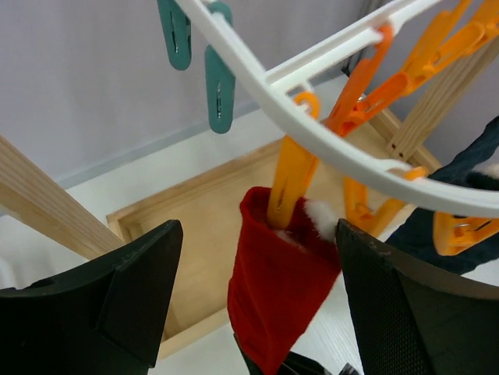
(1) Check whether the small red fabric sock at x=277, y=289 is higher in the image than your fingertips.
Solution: no
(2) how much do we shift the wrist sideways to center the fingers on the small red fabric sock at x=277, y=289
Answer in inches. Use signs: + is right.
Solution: 0.5
